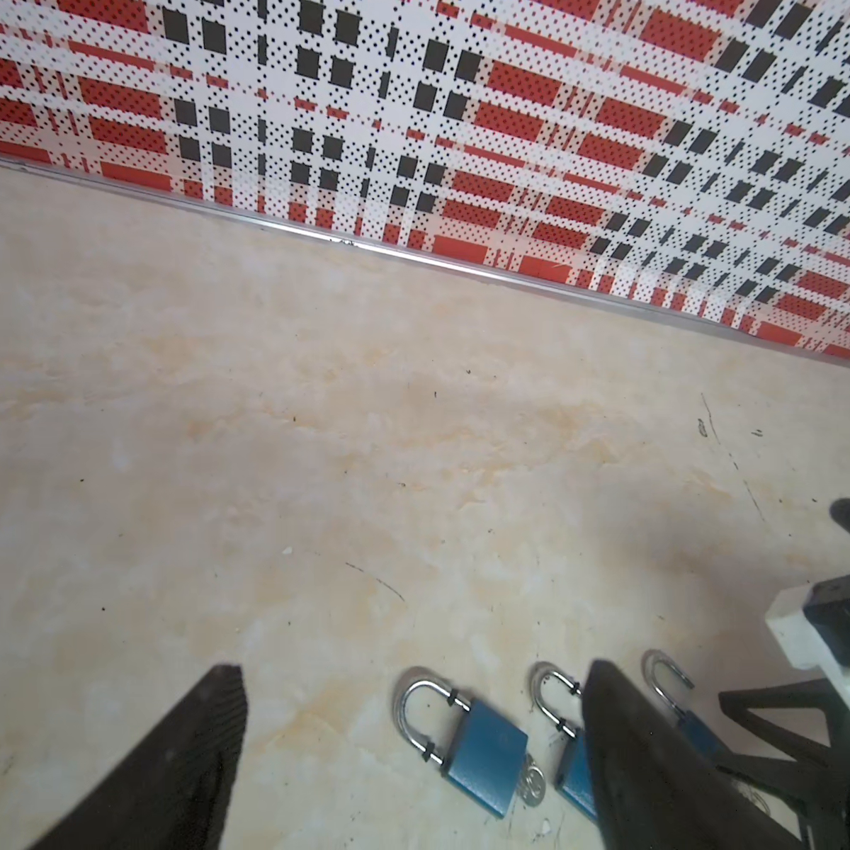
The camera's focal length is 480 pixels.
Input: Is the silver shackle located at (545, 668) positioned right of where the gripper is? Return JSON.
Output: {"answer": true}
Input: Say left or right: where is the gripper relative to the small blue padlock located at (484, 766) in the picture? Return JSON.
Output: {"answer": "left"}
